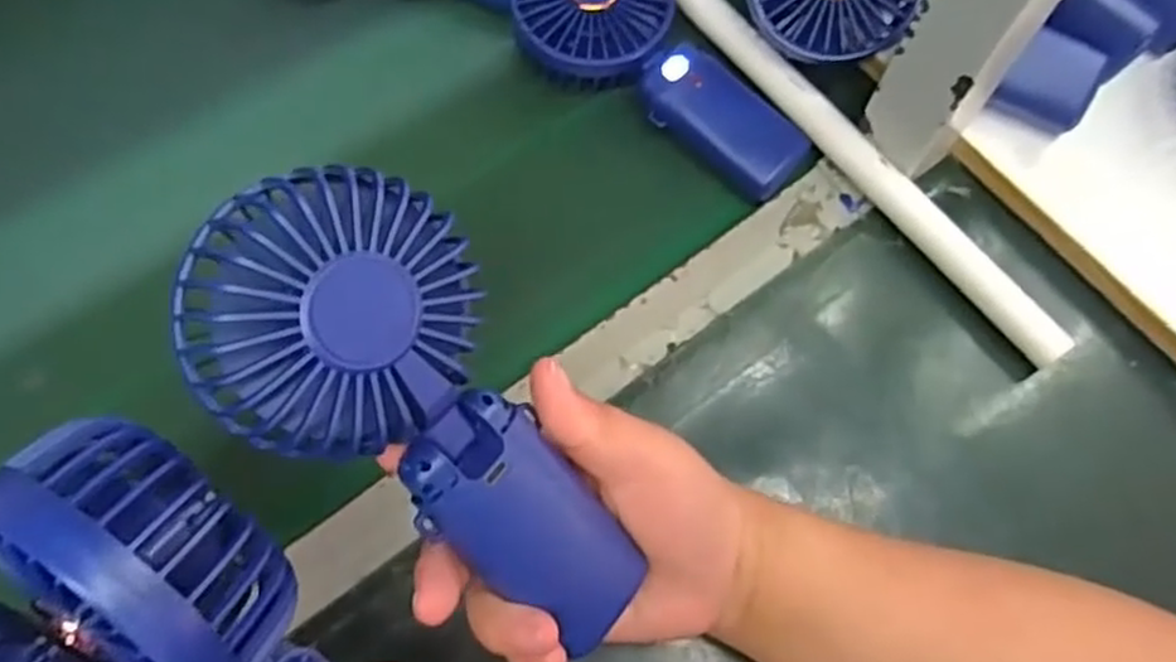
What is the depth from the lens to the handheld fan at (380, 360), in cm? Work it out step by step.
Edges: (181, 257), (646, 570)
Actual span across the line of sight ≈ 17.7 cm
Apparent span = √((646 − 181)² + (570 − 257)²) = 561 px
Focal length ≈ 880 px
Distance = focal length × actual span ÷ apparent span = 880 × 17.7 ÷ 561 = 27.8 cm
